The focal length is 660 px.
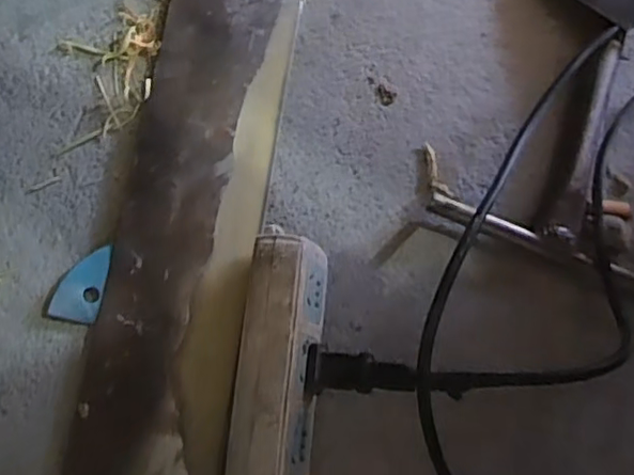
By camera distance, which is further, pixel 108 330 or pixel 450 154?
pixel 450 154

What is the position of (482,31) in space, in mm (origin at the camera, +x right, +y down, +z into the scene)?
(116, -145, 466)

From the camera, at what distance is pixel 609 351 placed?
378 millimetres

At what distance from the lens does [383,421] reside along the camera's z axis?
0.415m

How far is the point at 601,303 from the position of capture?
0.417m

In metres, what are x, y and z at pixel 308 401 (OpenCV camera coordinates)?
(-0.005, 0.091, 0.372)

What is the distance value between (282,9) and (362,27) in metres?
0.058

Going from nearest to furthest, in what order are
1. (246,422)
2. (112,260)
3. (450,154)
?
(246,422), (112,260), (450,154)

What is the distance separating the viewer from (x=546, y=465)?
1.291 ft

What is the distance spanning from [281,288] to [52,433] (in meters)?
0.166

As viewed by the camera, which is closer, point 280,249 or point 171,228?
point 280,249

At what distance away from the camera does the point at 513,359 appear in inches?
14.39

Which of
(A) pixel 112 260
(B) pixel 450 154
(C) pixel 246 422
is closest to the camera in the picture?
(C) pixel 246 422

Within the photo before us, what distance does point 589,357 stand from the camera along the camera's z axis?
37.2 cm

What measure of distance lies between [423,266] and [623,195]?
0.464 feet

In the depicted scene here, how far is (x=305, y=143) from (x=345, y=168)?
32 mm

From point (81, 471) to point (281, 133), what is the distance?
0.788ft

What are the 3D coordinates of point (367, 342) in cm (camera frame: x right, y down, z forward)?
(3.0, 6.3, 40.8)

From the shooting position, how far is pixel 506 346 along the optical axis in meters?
0.378

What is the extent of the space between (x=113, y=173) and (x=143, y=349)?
0.114 m

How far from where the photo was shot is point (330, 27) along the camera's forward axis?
458 mm

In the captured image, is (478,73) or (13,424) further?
(478,73)

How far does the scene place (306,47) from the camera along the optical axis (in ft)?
1.484
